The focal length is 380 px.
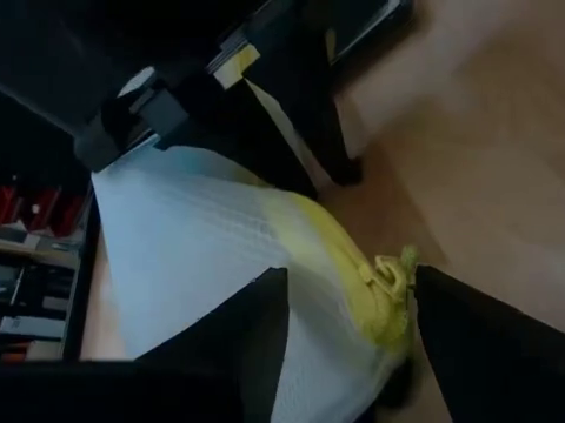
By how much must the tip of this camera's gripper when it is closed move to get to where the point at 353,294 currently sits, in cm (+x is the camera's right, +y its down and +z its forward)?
(0.3, 0.6, 1.3)

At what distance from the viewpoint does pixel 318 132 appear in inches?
6.33

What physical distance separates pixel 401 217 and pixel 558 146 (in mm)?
59

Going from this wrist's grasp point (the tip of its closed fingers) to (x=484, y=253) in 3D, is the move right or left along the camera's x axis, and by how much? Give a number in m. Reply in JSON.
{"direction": "right", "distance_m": 0.046}

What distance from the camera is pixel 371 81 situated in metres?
0.190

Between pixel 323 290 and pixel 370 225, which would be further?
pixel 370 225

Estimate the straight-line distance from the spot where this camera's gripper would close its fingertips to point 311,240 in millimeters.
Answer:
29

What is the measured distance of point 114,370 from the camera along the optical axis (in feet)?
0.117

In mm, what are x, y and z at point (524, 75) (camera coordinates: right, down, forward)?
(83, -47, 124)

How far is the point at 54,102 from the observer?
0.117 metres

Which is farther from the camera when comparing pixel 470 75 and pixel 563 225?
pixel 470 75

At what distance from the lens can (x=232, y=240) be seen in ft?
0.485

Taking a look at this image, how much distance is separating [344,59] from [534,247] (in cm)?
14.4

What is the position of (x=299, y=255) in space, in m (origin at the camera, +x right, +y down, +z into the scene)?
(0.006, 0.015, 0.132)

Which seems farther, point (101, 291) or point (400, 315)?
point (101, 291)

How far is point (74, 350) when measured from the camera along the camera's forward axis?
0.503 m

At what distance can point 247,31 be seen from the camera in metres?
0.130

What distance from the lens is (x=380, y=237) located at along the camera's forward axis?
0.509ft

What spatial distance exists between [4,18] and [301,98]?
92mm

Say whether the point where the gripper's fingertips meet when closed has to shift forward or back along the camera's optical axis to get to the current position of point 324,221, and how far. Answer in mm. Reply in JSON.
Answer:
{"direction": "forward", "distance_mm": 34}

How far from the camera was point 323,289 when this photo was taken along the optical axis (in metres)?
0.124

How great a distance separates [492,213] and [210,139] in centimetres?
11.3

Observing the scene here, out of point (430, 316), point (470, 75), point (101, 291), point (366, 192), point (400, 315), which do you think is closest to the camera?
point (430, 316)

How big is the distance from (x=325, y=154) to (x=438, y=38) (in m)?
0.071

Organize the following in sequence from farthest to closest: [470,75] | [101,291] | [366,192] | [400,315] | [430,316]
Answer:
1. [101,291]
2. [366,192]
3. [470,75]
4. [400,315]
5. [430,316]

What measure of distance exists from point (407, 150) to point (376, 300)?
70mm

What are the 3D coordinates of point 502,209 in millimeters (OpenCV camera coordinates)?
(71, -1, 117)
